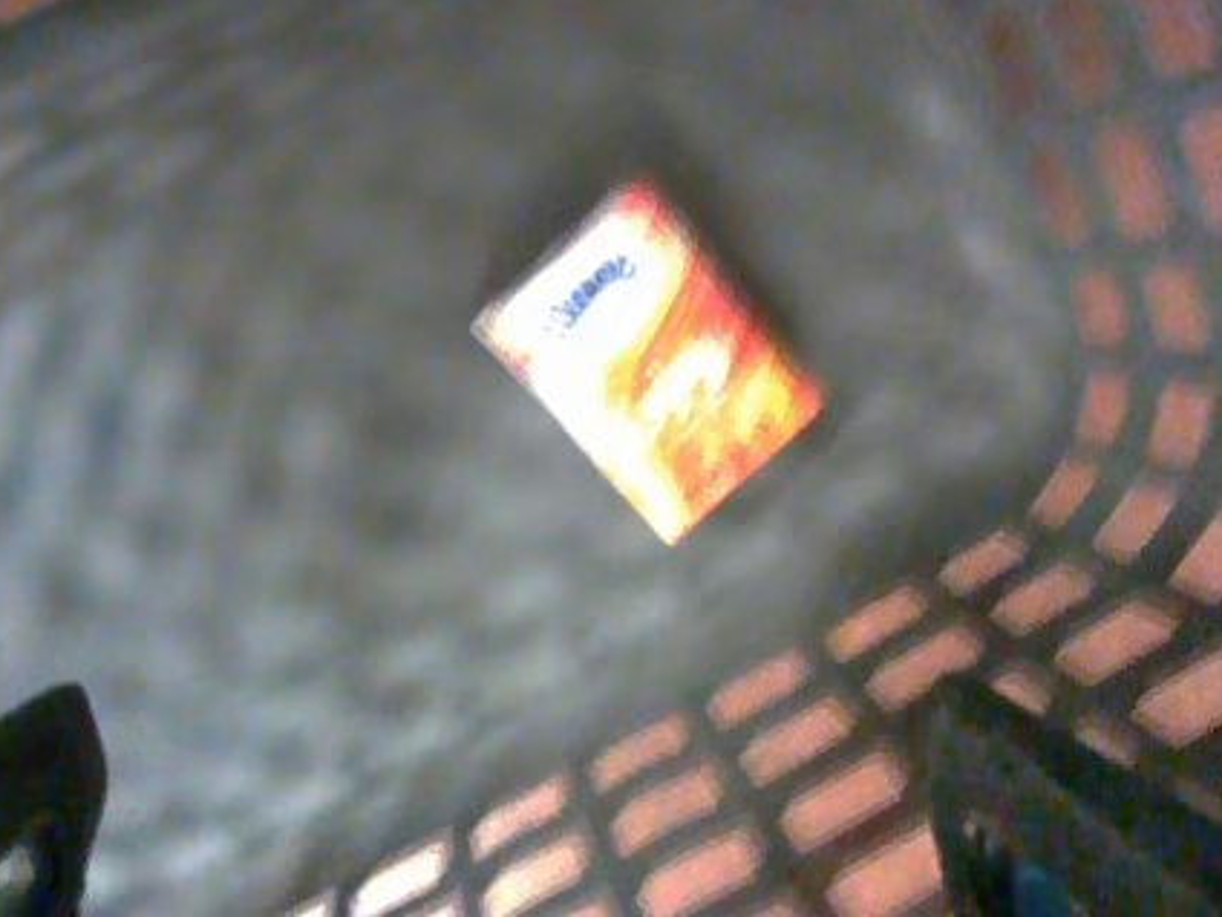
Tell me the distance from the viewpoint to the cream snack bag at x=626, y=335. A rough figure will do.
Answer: 23 centimetres
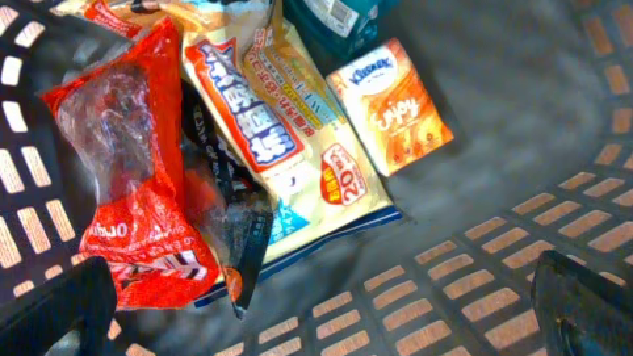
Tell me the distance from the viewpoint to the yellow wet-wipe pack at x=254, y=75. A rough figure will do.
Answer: 25 centimetres
